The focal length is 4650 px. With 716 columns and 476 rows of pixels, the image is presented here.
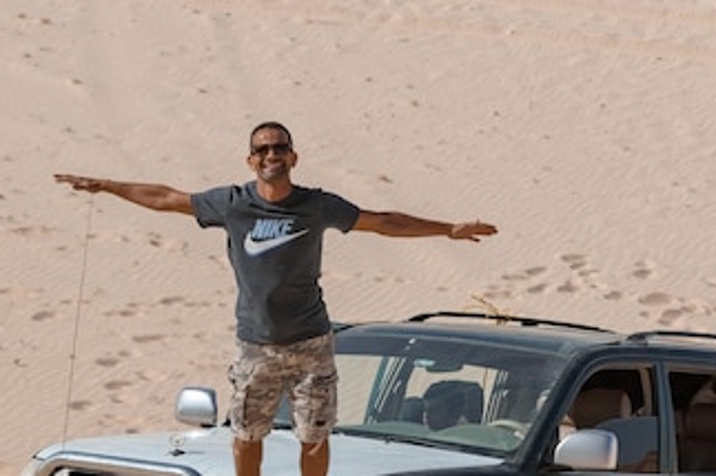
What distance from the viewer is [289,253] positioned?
1623 centimetres

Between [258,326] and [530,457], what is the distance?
163cm

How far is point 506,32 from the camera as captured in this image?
178ft

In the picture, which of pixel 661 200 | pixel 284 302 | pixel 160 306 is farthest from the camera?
pixel 661 200

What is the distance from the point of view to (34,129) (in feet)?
150

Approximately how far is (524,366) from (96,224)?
22992mm

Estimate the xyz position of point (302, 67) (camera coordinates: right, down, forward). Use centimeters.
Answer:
(-61, -187, 5100)

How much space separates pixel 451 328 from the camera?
19.1 meters

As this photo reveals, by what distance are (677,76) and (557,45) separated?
86.0 inches

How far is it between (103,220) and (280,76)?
30.1 ft

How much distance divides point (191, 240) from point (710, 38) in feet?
50.7

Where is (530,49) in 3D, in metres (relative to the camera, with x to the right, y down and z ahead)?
(1.98, -2.15, 53.23)

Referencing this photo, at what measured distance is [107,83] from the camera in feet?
161

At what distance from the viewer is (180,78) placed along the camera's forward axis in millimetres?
49679

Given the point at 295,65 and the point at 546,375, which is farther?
the point at 295,65

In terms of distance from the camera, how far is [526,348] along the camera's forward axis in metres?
18.4

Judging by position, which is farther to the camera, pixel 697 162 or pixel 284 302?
pixel 697 162

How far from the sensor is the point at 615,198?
4471 centimetres

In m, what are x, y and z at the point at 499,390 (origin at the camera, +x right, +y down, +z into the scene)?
(0.55, 0.59, 18.09)

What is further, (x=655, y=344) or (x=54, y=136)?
(x=54, y=136)

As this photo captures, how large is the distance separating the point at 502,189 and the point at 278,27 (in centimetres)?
931

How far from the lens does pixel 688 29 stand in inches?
2183

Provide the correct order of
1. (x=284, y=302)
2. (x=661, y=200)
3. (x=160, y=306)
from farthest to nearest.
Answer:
(x=661, y=200), (x=160, y=306), (x=284, y=302)
